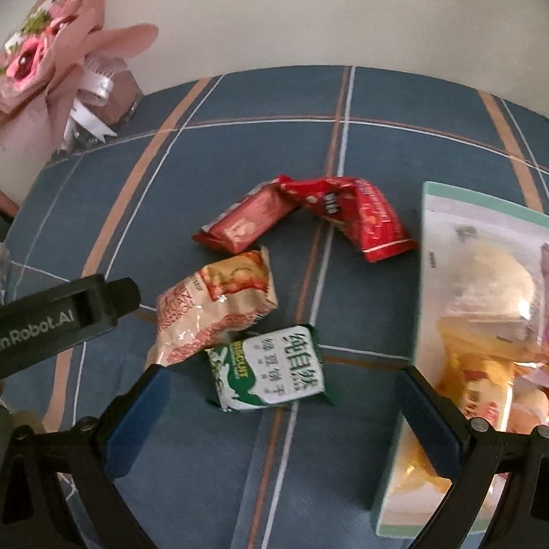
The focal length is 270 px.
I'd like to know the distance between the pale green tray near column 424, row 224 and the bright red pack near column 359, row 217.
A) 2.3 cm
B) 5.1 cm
B
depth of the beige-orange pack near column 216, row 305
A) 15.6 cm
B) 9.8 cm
A
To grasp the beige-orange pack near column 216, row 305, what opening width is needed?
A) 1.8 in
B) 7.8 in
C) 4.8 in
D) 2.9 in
A
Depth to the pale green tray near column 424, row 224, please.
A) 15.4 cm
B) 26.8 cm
A
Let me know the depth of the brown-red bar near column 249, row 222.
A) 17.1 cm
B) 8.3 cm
A
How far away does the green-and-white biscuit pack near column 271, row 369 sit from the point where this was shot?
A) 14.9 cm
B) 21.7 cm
A
